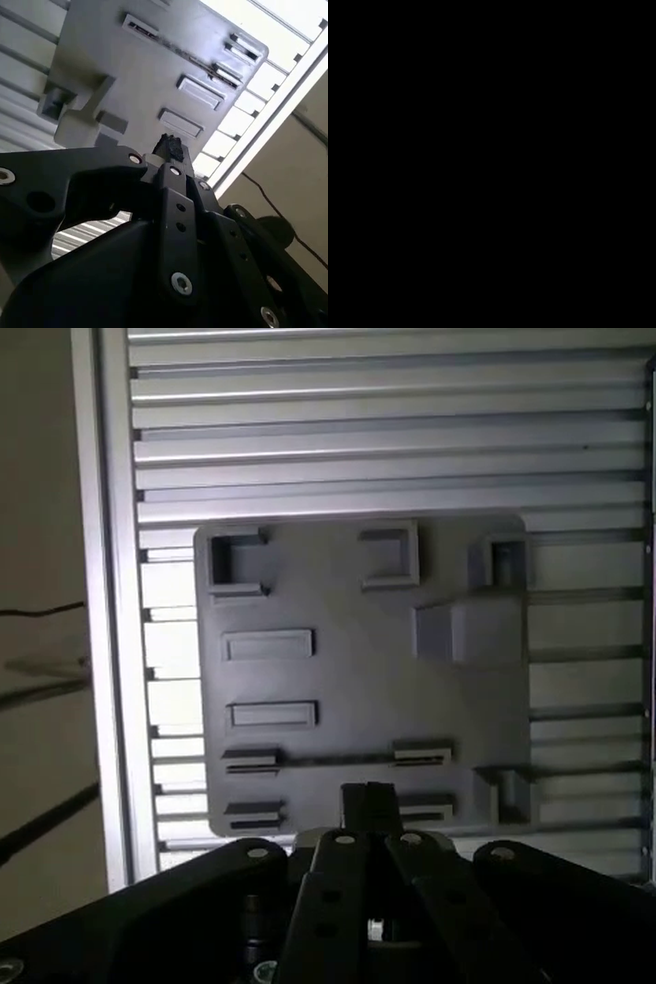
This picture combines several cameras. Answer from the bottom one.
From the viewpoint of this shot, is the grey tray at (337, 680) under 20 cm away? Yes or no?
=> No
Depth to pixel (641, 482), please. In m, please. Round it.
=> Approximately 0.36 m.
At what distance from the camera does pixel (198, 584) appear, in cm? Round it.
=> 35 cm.
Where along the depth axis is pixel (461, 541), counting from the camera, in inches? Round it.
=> 14 in from the camera.
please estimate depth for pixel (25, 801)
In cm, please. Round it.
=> Roughly 117 cm from the viewpoint.
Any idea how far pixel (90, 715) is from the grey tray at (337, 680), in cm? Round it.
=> Around 97 cm, point to point.
